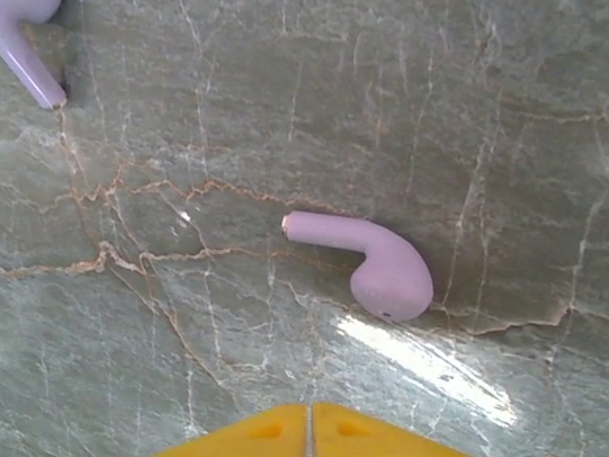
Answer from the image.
depth of the desk at (565,80)	84 millimeters
direct distance the desk at (565,80)–point (282,55)	51 millimeters
viewer distance to point (202,8)	102 millimeters
